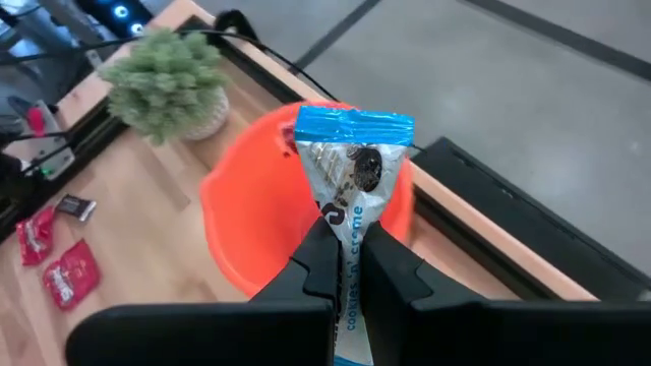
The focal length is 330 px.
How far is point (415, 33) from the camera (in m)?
1.507
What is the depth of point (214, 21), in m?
0.521
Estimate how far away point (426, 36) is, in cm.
148.3
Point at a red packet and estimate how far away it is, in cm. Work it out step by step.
Position in the image: (71, 276)
Edge pixels: (51, 294), (94, 260)
Span in pixels = √((94 - 51)² + (294 - 260)²) = 55 px
Physical span ≈ 7.0 cm
Distance from the camera = focal length × physical span / span in pixels = 330 × 7.0 / 55 = 42.0 cm
